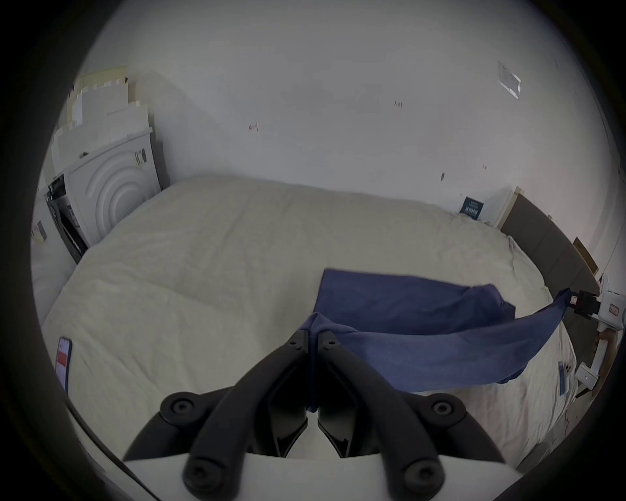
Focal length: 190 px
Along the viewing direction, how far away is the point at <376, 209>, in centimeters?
~71.6cm.

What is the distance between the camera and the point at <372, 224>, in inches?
~24.4in.

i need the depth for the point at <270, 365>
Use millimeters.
~70mm.

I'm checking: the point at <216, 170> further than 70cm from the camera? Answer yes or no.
Yes.

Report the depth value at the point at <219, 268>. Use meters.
~0.389m.

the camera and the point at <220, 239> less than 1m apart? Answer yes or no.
Yes.

